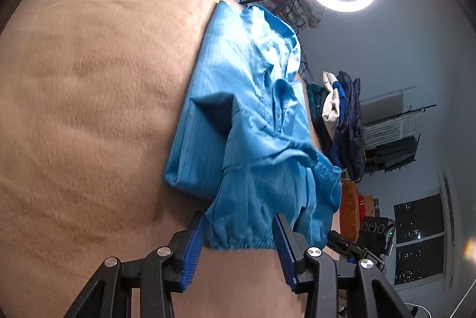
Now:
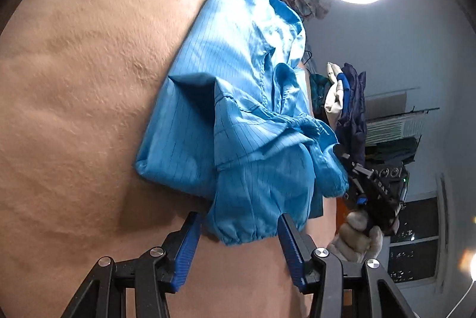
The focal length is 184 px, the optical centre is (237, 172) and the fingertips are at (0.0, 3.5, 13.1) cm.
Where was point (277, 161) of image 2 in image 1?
[279, 170]
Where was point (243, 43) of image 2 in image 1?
[244, 63]
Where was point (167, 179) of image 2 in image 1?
[193, 188]
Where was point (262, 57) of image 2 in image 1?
[262, 75]
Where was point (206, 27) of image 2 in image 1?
[213, 51]
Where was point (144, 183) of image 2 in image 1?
[174, 192]
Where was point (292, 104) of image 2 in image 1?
[292, 116]
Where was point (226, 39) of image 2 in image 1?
[231, 61]
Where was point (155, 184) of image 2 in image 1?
[184, 194]
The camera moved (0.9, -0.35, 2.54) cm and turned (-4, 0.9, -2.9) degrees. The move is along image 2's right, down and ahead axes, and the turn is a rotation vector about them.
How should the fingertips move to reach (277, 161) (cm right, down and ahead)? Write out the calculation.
In image 1: (279, 170)
Lens distortion: small
With the camera's turn undone = (279, 170) rotated by (4, -0.9, 2.9) degrees = (276, 159)
Shift in y = 159 - 161 = -2 px, too small to triangulate
Depth by eye ~ 12.5 cm
Right of the camera = (x - centre x) * depth / focal length = (277 - 237) * 12.5 / 184 = 2.7 cm
Down from the camera = (y - centre y) * depth / focal length = (161 - 172) * 12.5 / 184 = -0.7 cm
From the fingertips = (right, down, depth) - fingertips = (2.7, -0.7, 12.5) - (0.0, 3.5, 13.1) = (2.7, -4.2, -0.6) cm
Is that point where the fingertips would close? no
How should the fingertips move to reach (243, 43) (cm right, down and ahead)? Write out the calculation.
In image 1: (244, 63)
Lens distortion: too large to triangulate
Depth by eye ~ 22.0 cm
Right of the camera ~ 0.8 cm
Down from the camera ~ -18.7 cm
From the fingertips = (right, down, depth) - fingertips = (0.8, -18.7, 22.0) - (0.0, 3.5, 13.1) = (0.8, -22.2, 8.9) cm
Is that point where the fingertips would close? no
